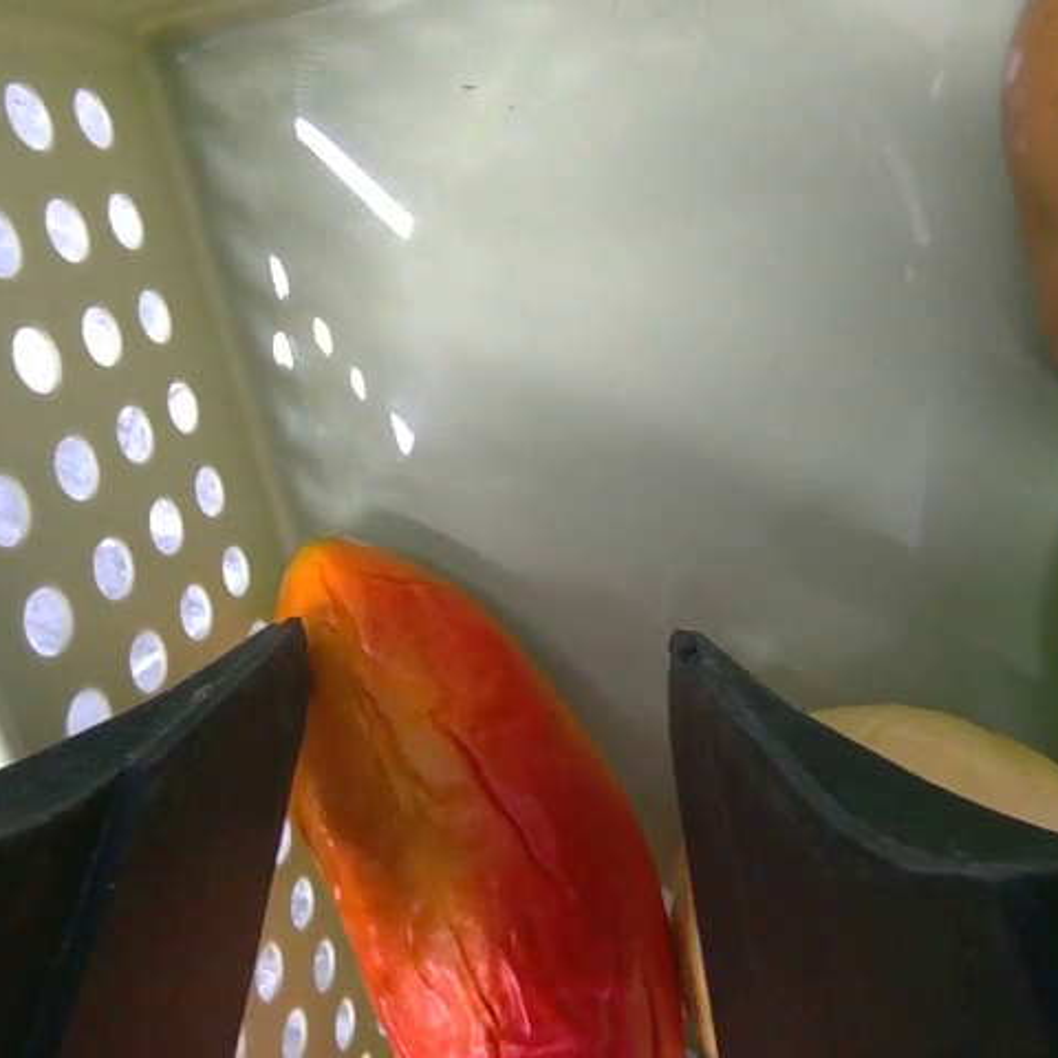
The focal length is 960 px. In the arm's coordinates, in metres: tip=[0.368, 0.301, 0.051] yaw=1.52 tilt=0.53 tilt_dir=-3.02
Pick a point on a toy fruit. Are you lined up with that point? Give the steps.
Toy fruit: at (466, 825)
Going straight down, the gripper lands at: (483, 642)
Gap right in the picture ≈ -0.001 m
Gap up in the picture ≈ -0.022 m
Picture right, in the arm's axes = (cos(yaw), sin(yaw)) = (cos(1.52), sin(1.52)) = (0.051, 0.999)
Picture up, in the arm's axes = (-sin(yaw), cos(yaw)) = (-0.999, 0.051)
Move = gap right × picture right + gap up × picture up = -0.001 × (0.051, 0.999) + (-0.022) × (-0.999, 0.051) = (0.022, -0.002) m
New position = tip + move = (0.368, 0.301) + (0.022, -0.002) = (0.390, 0.299) m
Length of the move = √(0.022² + (-0.002)²) = 0.022 m
Lined up (within 0.02 m)? 0.022 ≥ 0.02, so no
